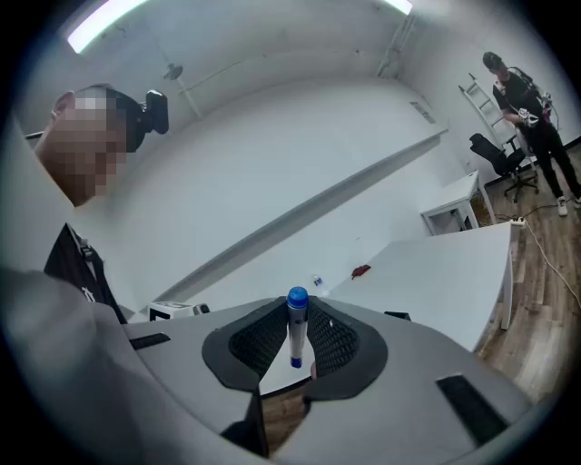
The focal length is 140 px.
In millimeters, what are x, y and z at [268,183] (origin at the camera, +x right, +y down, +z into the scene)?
(-172, -324, 928)

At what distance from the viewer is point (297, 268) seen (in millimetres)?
1019

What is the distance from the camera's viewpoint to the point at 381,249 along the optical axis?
43.05 inches

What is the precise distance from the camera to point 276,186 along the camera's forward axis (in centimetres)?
93.2

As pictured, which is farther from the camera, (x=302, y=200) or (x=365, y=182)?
(x=365, y=182)

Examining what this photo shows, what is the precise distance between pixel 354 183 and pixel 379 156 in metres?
0.378

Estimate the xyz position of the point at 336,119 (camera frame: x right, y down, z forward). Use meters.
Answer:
(0.431, -1.094, 1.107)

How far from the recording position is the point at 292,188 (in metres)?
0.943

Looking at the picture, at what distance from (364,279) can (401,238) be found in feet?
2.106

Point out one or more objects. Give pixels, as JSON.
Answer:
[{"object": "marker", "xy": [297, 330]}]

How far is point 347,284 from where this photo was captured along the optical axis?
96.5cm

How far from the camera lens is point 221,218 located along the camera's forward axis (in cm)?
86.6

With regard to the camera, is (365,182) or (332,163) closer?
(332,163)

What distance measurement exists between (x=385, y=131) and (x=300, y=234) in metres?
1.497

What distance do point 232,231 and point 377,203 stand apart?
4.056ft

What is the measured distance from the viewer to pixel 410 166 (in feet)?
4.011

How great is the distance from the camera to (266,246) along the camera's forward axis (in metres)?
1.013

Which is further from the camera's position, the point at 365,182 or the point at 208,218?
the point at 365,182
